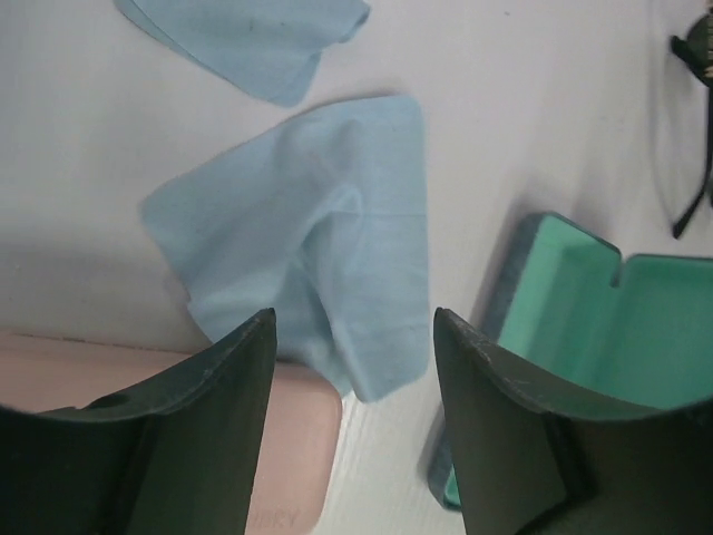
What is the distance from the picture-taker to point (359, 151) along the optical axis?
0.192 metres

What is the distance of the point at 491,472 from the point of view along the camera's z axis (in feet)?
0.297

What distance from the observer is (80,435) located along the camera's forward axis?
47mm

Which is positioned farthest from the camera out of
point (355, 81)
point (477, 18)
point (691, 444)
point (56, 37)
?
point (477, 18)

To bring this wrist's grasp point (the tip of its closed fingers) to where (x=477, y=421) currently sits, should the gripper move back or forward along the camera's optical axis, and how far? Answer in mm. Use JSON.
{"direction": "back", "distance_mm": 48}

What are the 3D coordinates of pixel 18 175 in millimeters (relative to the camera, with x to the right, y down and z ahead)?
(-119, -32, 151)

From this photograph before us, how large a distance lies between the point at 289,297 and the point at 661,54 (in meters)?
0.268

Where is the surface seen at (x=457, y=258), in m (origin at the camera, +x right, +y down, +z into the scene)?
(0.050, -0.005, 0.218)

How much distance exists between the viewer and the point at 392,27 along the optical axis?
19.6 centimetres

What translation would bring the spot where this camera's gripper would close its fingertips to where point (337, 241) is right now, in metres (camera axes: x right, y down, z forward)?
(-0.007, -0.029, 0.031)

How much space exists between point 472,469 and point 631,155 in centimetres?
23.4

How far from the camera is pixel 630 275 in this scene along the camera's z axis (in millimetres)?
239

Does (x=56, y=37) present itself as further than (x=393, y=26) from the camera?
No

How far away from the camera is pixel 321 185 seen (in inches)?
7.05

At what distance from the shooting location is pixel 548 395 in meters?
0.078

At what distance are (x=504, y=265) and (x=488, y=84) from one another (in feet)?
0.304

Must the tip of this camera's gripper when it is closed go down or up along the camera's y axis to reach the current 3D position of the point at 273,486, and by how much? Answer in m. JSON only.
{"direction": "down", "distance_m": 0.064}

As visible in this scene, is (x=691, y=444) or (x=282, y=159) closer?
(x=691, y=444)

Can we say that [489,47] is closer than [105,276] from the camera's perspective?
No

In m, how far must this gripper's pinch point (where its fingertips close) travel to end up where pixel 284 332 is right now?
0.043

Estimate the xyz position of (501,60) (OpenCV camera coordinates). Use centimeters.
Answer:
(7.3, -10.5, 21.9)

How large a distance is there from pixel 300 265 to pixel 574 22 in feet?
0.664

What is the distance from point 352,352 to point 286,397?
36 mm

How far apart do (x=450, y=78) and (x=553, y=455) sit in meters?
0.190

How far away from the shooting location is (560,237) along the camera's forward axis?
235 mm

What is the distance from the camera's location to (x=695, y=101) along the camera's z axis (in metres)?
0.274

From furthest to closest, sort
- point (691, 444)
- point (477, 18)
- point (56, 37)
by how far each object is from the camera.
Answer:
point (477, 18) > point (56, 37) > point (691, 444)
